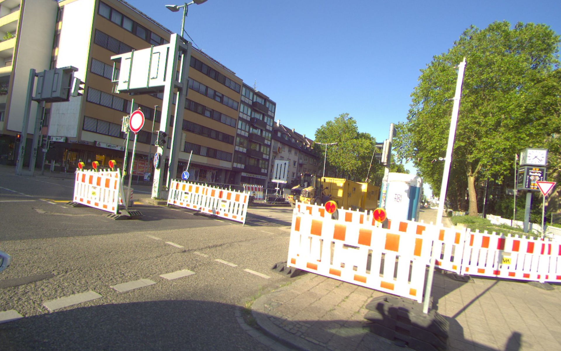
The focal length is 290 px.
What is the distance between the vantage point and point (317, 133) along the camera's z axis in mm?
73314

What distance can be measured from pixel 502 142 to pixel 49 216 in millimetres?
31960

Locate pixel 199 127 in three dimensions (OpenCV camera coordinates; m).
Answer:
(-12.06, -7.88, 42.04)

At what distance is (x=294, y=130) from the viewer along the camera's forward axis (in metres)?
79.1

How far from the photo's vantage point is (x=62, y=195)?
10.9 meters

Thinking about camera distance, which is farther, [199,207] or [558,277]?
[199,207]

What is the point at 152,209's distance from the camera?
34.0 ft

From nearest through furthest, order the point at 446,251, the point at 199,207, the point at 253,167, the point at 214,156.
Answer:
the point at 446,251, the point at 199,207, the point at 214,156, the point at 253,167

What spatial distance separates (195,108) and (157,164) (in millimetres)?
32955

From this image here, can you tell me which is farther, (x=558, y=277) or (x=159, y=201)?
(x=159, y=201)

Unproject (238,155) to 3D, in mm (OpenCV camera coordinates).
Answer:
(-7543, -4650, 50632)

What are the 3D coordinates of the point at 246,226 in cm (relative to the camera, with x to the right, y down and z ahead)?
(-117, 136, 953)

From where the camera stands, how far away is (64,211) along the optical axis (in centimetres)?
774

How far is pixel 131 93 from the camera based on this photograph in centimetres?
1503

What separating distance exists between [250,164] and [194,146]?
1451cm

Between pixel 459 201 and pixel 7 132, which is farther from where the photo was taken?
pixel 459 201

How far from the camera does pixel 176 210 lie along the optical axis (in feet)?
36.7

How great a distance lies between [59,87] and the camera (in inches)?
715

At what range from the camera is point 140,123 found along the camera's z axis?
797 cm

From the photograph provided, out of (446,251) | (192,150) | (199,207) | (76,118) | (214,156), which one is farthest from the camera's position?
(214,156)

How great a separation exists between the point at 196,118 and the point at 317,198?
1093 inches

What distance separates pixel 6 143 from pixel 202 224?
132 ft

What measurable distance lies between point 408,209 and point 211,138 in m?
38.5
